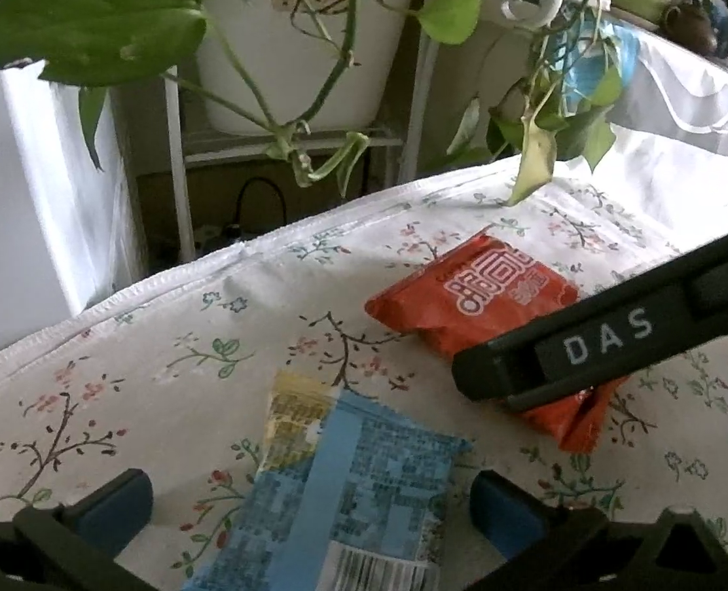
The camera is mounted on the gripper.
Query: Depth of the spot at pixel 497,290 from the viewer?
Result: About 188 mm
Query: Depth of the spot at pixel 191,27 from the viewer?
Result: About 101 mm
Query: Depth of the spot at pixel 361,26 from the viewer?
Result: About 406 mm
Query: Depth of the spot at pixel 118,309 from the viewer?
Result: About 202 mm
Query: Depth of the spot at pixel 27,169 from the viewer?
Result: About 141 mm
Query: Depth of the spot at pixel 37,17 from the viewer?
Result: About 84 mm
